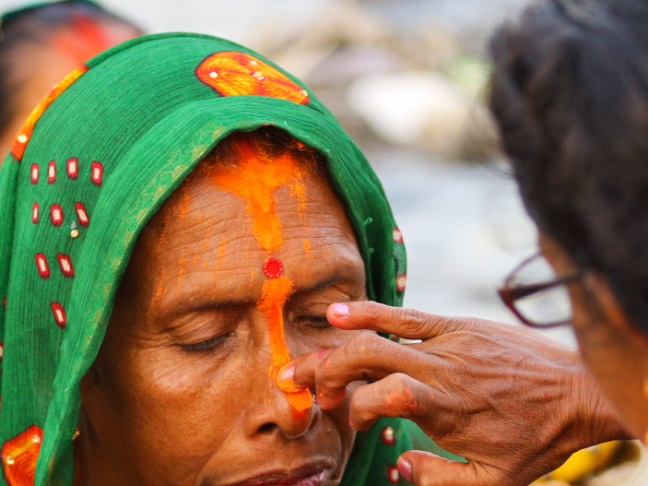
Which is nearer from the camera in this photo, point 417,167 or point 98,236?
point 98,236

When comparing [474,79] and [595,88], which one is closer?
[595,88]

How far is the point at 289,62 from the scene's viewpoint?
10.6 metres

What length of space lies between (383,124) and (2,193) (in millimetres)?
7415

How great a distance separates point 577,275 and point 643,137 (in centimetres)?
22

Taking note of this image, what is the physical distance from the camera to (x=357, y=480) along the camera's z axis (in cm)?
252

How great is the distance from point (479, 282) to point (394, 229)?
5290mm

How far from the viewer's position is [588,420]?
7.65 ft

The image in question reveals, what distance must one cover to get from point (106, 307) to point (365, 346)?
38 cm

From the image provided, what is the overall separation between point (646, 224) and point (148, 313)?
1.02 meters

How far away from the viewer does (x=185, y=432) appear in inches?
91.0

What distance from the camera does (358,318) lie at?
229cm

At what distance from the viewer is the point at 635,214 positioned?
1470 millimetres

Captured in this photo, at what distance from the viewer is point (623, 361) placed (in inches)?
64.9

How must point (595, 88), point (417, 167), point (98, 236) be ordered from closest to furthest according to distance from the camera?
1. point (595, 88)
2. point (98, 236)
3. point (417, 167)

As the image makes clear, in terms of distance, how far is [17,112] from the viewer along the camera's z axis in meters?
4.05

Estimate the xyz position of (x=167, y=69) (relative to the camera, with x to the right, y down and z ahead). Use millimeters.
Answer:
(-250, -275, 2431)

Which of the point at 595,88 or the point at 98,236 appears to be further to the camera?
the point at 98,236

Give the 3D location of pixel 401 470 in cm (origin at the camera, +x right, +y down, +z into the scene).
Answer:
(13, 39, 259)

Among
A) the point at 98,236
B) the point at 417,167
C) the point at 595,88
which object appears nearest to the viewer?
the point at 595,88

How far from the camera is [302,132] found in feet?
7.65

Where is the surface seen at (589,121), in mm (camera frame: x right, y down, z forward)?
(257, -117, 1493)

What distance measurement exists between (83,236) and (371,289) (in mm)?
517
